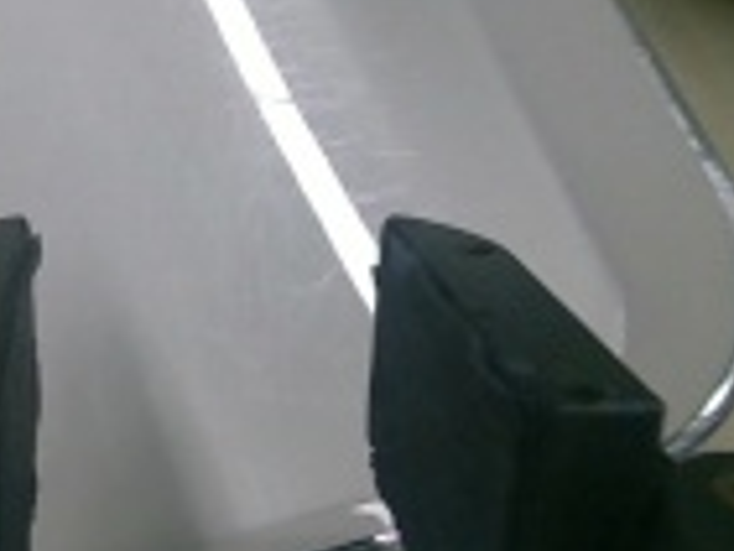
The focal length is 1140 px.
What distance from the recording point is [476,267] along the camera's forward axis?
3.69 inches

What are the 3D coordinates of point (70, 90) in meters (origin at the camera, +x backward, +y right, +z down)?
(-0.154, -0.041, -0.026)

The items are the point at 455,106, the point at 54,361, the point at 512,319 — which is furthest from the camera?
the point at 455,106

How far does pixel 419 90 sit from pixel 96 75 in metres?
0.046

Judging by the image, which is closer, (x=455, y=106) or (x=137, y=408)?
(x=137, y=408)

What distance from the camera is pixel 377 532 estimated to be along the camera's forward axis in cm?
13.9

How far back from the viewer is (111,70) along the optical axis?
157 millimetres

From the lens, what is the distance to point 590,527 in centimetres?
7.7

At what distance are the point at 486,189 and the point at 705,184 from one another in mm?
31

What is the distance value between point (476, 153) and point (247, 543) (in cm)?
6.4

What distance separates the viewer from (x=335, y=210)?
0.512 ft

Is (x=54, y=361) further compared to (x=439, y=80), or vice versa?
(x=439, y=80)

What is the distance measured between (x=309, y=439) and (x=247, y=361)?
12mm

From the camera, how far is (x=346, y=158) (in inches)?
6.29

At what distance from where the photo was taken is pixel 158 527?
0.434ft

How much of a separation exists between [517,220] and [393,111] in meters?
0.023

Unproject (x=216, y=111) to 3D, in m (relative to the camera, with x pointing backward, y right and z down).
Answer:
(-0.158, -0.021, -0.023)

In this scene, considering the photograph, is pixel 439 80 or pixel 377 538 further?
pixel 439 80

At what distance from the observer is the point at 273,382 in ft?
0.471

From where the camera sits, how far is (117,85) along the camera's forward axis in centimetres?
15.6

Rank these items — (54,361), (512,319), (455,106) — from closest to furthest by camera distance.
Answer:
(512,319), (54,361), (455,106)

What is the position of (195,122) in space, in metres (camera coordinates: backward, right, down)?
(-0.157, -0.024, -0.021)
